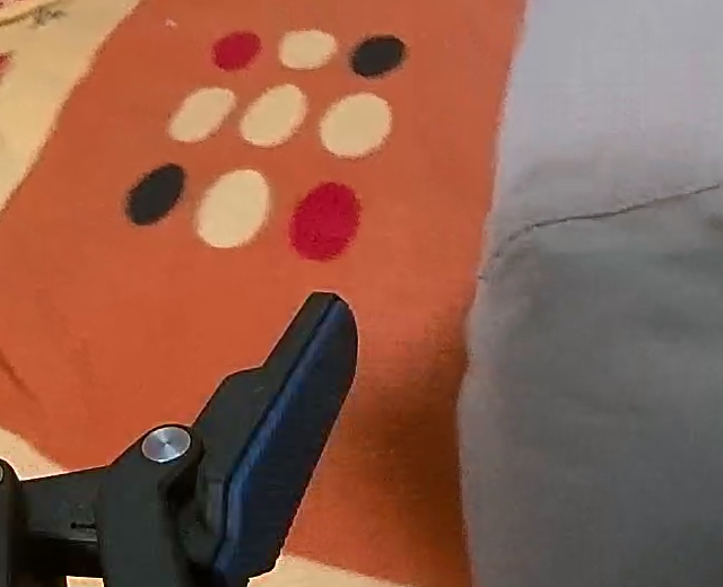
**Question:** Say whether the point at 628,499 sits closer to the lens than the point at 432,509 does.
**Answer:** Yes.

**Question:** What's the distance to the point at 261,542 from the camera position, in millimetres?
**Answer:** 83

**Question:** Say the depth of the point at 310,554. Measure in millimetres.
**Answer:** 201

